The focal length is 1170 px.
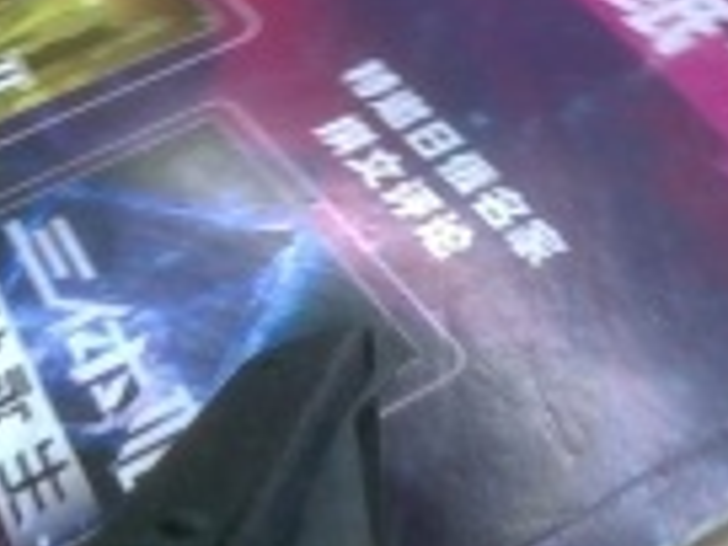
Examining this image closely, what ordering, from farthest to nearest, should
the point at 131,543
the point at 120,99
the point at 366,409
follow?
the point at 120,99 → the point at 366,409 → the point at 131,543

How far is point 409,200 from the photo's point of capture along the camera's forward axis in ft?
0.410

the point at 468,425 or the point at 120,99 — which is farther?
the point at 120,99

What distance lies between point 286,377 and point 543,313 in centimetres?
4.0

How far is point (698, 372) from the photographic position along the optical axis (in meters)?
0.112

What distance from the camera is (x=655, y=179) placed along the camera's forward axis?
123 mm

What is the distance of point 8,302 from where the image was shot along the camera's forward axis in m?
0.125

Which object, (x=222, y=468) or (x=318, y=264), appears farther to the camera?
(x=318, y=264)

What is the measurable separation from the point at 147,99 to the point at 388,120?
0.026 meters

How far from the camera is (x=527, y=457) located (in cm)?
11.0

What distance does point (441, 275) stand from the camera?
120 millimetres

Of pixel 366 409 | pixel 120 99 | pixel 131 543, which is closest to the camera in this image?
pixel 131 543

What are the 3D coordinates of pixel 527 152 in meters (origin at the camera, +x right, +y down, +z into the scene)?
(0.018, -0.013, 0.126)

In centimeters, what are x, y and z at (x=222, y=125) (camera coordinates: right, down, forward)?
(-1.4, -1.6, 13.2)

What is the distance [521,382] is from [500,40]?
0.042m

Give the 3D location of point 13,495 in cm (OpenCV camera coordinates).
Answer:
(-3.0, 1.9, 10.8)

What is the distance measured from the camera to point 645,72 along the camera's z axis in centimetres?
13.0

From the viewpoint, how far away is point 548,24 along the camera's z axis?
0.134m

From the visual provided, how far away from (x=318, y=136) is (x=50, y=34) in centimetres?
3.3

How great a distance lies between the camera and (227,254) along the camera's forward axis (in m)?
0.124

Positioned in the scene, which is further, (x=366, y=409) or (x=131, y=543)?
(x=366, y=409)

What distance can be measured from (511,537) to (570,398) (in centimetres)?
1.5

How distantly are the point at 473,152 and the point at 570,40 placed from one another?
1.9cm
